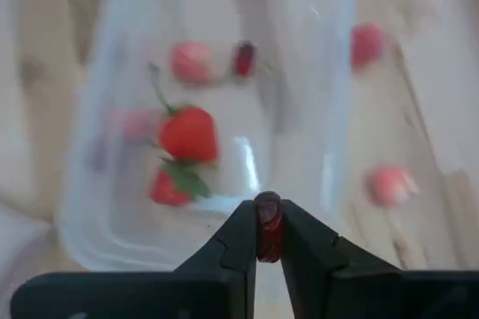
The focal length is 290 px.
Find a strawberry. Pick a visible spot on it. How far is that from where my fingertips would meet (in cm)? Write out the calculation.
Where the fingertips would meet: pixel (266, 209), depth ≈ 10.9 cm
Strawberry: pixel (179, 186), depth ≈ 18.7 cm
Ahead = object depth − fingertip depth = 18.7 − 10.9 = 7.8 cm
Right of the fingertips ≈ -4.9 cm
Down from the fingertips ≈ -0.2 cm
Distance = √(ahead² + right² + down²) = √(7.8² + (-4.9)² + (-0.2)²) = 9.2 cm
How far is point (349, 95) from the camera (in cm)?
23.6
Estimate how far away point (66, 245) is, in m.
0.20
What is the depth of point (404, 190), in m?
0.20
